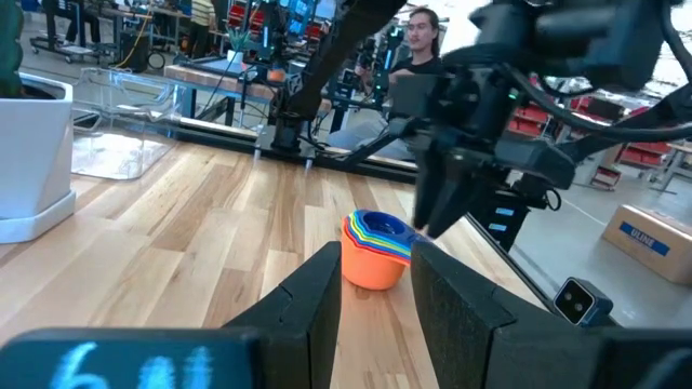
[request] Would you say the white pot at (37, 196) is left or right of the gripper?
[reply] With respect to the fingers, the white pot at (37, 196) is located on the left.
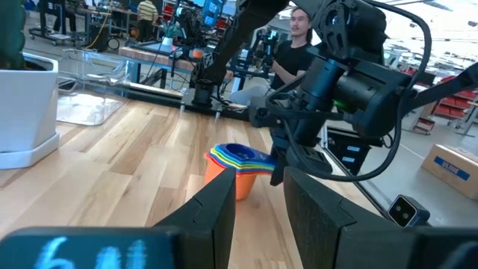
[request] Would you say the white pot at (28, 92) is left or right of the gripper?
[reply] With respect to the fingers, the white pot at (28, 92) is located on the left.
